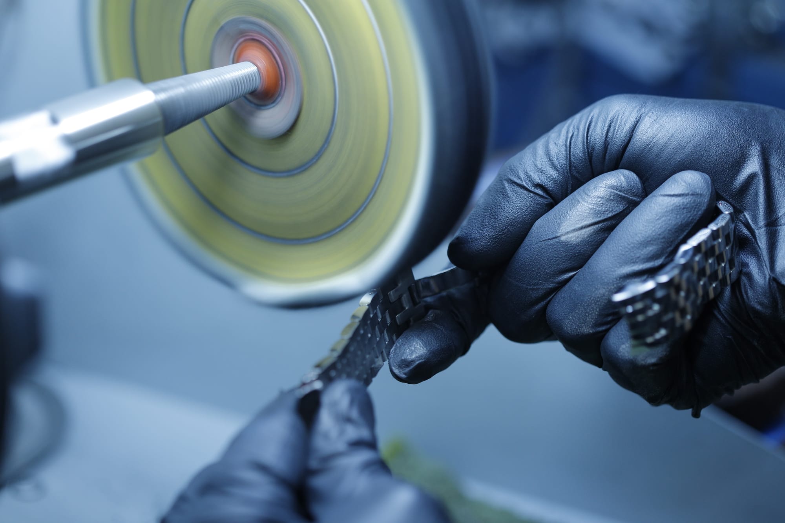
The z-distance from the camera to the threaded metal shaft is 202 millimeters.
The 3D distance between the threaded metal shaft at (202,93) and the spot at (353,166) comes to 50 millimeters.
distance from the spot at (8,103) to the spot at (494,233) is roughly 159 millimeters
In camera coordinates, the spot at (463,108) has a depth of 226 millimeters.
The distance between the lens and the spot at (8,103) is 249 millimeters.
